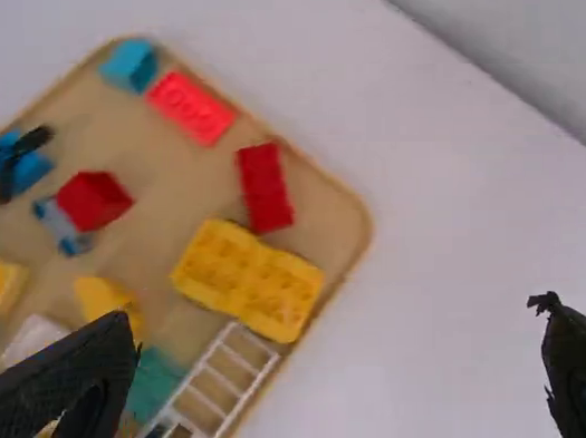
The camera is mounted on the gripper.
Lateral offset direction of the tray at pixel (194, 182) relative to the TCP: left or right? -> left
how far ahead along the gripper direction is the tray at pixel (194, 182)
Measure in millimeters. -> 226
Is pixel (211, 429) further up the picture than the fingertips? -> no
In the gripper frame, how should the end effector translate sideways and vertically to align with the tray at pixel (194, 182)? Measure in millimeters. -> 110 to the left; 79 down
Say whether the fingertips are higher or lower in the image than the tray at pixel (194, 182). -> lower
